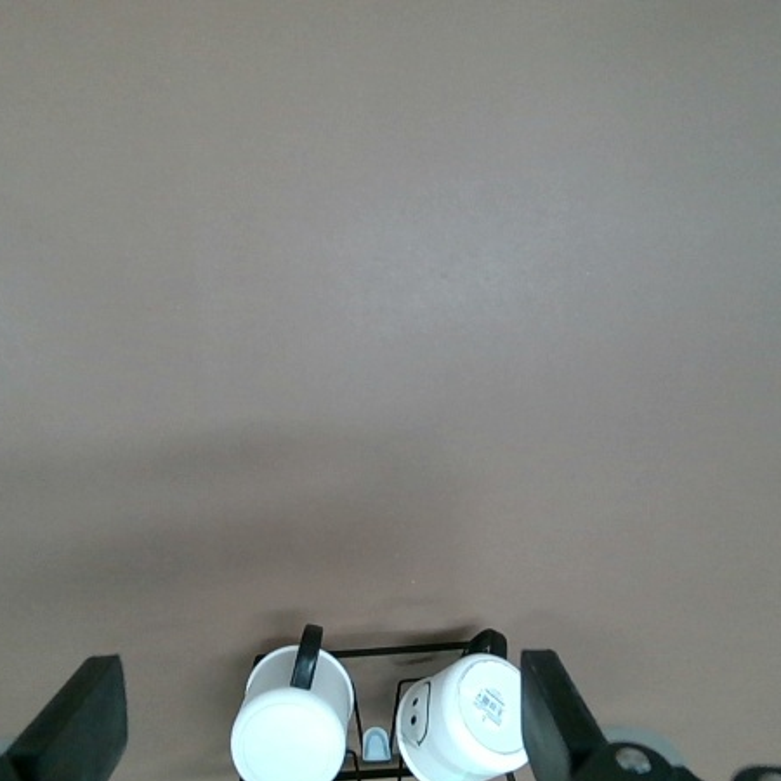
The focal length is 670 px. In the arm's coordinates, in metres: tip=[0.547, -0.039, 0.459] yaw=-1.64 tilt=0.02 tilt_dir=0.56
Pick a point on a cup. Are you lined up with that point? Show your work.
Cup: pixel (292, 719)
Going straight down, the gripper lands at: (357, 433)
Error right in the picture ≈ -0.050 m
Error up in the picture ≈ -0.202 m
Picture right, in the arm's axes = (cos(yaw), sin(yaw)) = (cos(-1.64), sin(-1.64)) = (-0.069, -0.998)
Picture up, in the arm's axes = (-sin(yaw), cos(yaw)) = (0.998, -0.069)
Move = error right × picture right + error up × picture up = -0.050 × (-0.069, -0.998) + (-0.202) × (0.998, -0.069) = (-0.198, 0.064) m
Target = tip + move = (0.547, -0.039) + (-0.198, 0.064) = (0.349, 0.025) m
Length of the move = √((-0.198)² + 0.064²) = 0.208 m
Lined up (within 0.02 m)? 0.208 ≥ 0.02, so no
